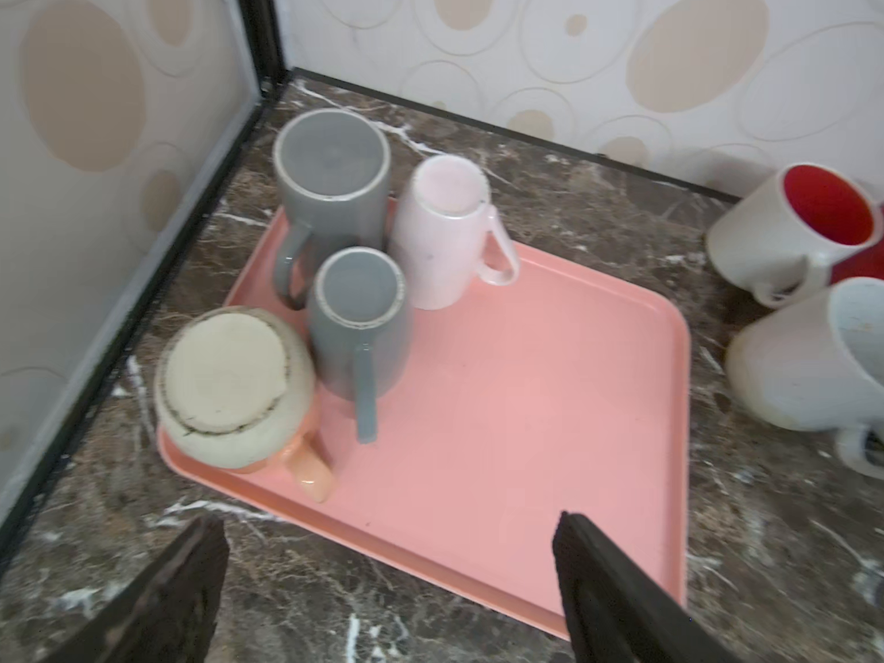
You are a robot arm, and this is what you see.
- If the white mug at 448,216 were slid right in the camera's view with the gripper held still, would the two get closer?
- no
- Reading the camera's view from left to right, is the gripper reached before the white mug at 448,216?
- yes
